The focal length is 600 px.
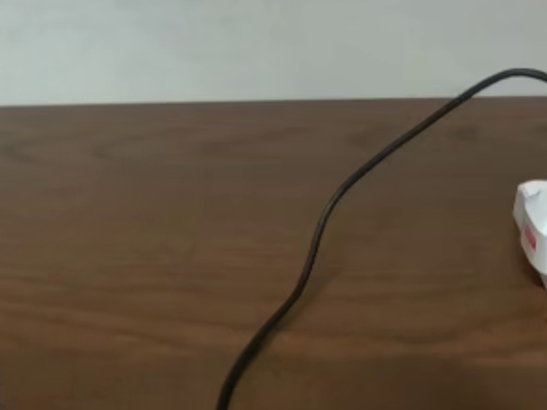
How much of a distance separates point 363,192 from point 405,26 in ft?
0.67

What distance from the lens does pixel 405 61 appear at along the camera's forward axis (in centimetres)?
58.8

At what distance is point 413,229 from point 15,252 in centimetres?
28.1

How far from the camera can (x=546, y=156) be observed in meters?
0.49

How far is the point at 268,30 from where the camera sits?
0.59 metres

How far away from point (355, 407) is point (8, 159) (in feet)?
1.35

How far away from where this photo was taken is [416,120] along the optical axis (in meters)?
0.56

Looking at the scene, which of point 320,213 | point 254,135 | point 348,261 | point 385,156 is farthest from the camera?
point 254,135

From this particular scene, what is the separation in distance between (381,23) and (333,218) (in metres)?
0.24

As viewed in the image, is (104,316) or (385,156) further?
(385,156)

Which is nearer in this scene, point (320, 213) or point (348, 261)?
point (348, 261)

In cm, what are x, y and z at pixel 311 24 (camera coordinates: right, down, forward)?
(3.7, -17.6, 57.9)

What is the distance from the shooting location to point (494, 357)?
1.034 feet

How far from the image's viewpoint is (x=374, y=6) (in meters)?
0.56

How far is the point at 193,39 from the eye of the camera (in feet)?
1.97

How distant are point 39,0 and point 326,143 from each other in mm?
326

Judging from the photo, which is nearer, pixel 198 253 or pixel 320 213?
pixel 198 253

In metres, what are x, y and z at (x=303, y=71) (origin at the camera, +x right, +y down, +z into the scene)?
(0.031, -0.136, 0.605)

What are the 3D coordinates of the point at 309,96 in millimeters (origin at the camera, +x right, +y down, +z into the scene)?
(37, -112, 619)

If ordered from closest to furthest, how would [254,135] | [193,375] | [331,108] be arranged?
[193,375] < [254,135] < [331,108]

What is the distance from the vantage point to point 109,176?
20.24 inches

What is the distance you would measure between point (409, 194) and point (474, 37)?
0.688 feet

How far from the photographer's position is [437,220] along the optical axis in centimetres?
42.3
